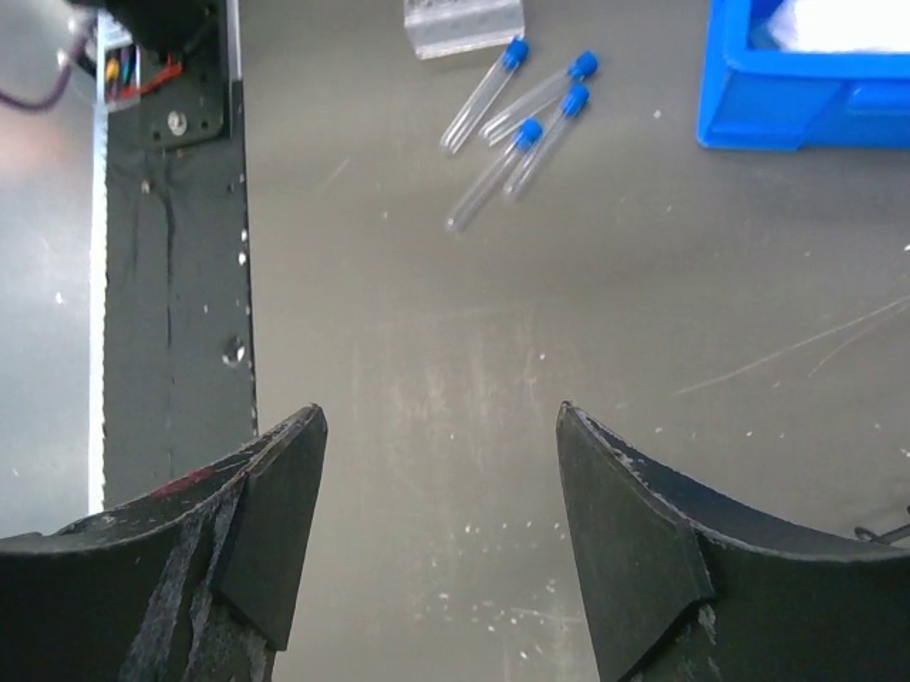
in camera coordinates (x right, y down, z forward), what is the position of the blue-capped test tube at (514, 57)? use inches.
(1.5, -7.4, 14.3)
